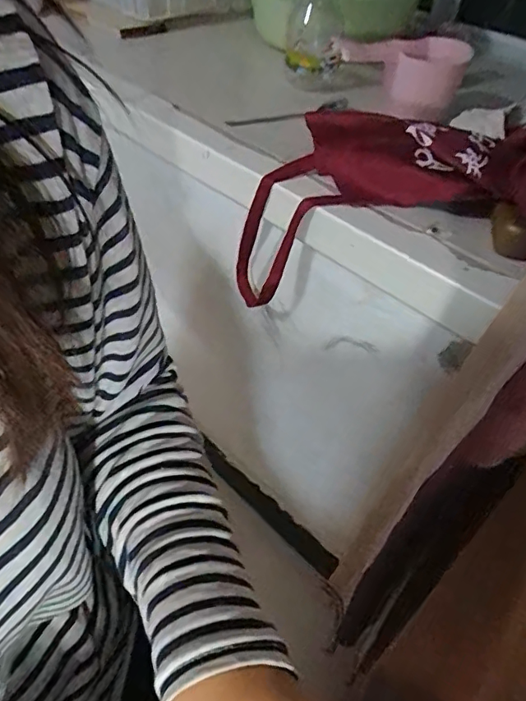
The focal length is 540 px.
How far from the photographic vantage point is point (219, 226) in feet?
2.475

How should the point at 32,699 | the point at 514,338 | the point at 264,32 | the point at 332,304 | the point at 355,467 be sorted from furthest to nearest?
1. the point at 264,32
2. the point at 355,467
3. the point at 332,304
4. the point at 514,338
5. the point at 32,699

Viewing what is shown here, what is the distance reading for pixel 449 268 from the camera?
1.713ft

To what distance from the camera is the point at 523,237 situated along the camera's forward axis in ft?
1.651

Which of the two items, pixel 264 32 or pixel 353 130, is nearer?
pixel 353 130

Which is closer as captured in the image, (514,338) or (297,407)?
(514,338)

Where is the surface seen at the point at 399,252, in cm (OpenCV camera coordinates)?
(13.7, -9.9, 54.0)

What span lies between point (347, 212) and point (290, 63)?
411 millimetres

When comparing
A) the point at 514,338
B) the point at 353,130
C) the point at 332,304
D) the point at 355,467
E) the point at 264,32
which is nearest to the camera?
the point at 514,338

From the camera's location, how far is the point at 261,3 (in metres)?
0.952

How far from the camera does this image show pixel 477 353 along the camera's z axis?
532 mm

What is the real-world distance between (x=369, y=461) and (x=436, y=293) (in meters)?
0.349

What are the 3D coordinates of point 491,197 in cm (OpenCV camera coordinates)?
(22.8, -15.2, 53.4)

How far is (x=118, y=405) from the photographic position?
1.109ft

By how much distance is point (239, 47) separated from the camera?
1.034 metres

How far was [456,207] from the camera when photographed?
573mm

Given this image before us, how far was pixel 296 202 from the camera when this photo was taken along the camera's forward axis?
2.014 ft

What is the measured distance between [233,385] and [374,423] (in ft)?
0.943

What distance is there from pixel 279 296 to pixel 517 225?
32.4cm

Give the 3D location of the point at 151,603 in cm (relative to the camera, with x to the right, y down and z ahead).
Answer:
(-5.3, 12.2, 25.8)

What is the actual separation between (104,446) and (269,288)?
1.414 feet

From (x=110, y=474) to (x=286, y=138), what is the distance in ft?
1.619

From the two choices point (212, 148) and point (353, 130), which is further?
point (212, 148)
